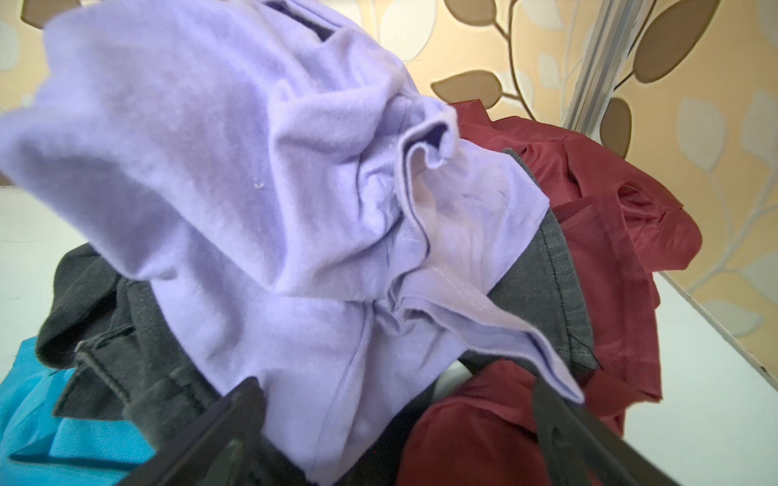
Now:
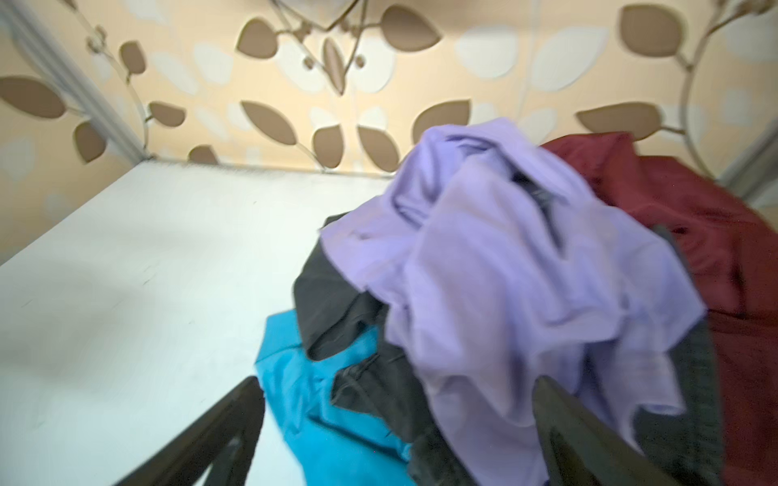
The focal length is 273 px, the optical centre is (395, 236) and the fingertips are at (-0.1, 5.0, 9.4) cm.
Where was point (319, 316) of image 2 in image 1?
[74, 288]
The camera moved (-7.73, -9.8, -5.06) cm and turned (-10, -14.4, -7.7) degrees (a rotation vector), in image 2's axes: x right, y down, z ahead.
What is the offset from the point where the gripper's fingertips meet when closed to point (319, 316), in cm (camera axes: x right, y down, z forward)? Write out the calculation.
In image 1: (74, 288)
Lens distortion: small
With the camera's turn undone = (74, 288) rotated by (10, 14.4, 7.7) degrees = (203, 204)
Parallax in x = 203 − 319 = -116 px
Pixels from centre = 203 − 395 = -192 px
Depth = (focal length × move right − pixels from centre × move ahead) ÷ parallax = (273 × (-7.73) − (-192) × (-5.06)) ÷ (-116) = (-2110.29 − 971.52) ÷ (-116) = -3081.81 ÷ (-116) = 26.6 cm
Right of the camera ≈ -7.5 cm
Down from the camera ≈ 7.3 cm
Offset = (right, down, depth) − fingertips = (-7.5, 7.3, 26.6) − (-0.1, 5.0, 9.4) = (-7.4, 2.3, 17.2) cm
Between the fingers? no
